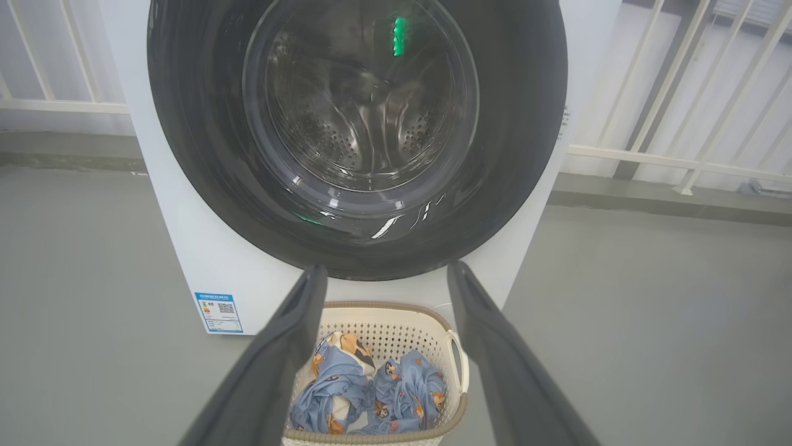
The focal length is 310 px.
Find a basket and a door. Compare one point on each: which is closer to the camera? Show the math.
Basket: at (396, 310), depth: about 56.2 cm
Door: at (520, 155), depth: about 38.6 cm
Depths: 38.6 < 56.2
Closer: door
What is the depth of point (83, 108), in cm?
109.9
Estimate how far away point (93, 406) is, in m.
0.479
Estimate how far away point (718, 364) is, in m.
0.654
